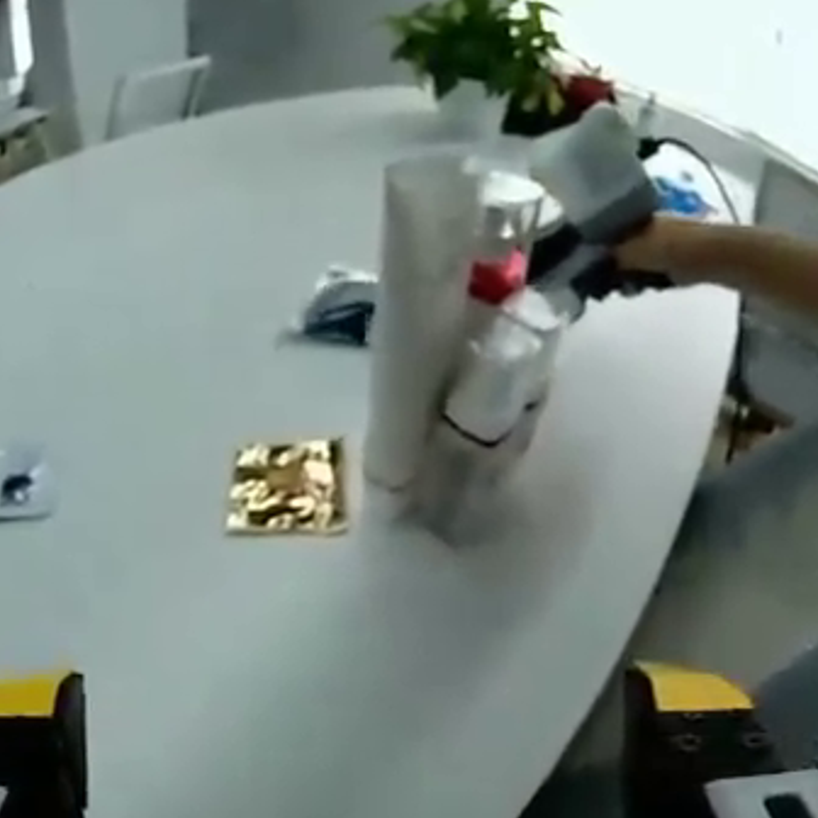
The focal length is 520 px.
Question: For someone facing the camera, would it be right to tell them the gold foil packet @ (288, 485) is on their right compared to the small white sachet @ (10, 485)?
Answer: No.

Question: An instruction says 'move ___ from the red-collared pump bottle @ (495, 276) to reach the small white sachet @ (10, 485)' in the camera's view. Which word would make it wrong, left or right?
Answer: Right.

Question: Would the gold foil packet @ (288, 485) need a longer hook than the tall white tube to pull it in to the camera?
Answer: Yes.

Question: Trimming the image upward from its lower edge, which of the red-collared pump bottle @ (495, 276) or the small white sachet @ (10, 485) is the last to be trimmed off?
Answer: The red-collared pump bottle.

Question: If you walked around to the far side and faced the camera, would the potted plant be on your left or right relative to the gold foil packet @ (288, 485)?
Answer: Left.

Question: Under the rule 'ignore the potted plant unless it is the nearer of it and the small white sachet @ (10, 485) to the lens', is the potted plant ignored?
Answer: Yes.

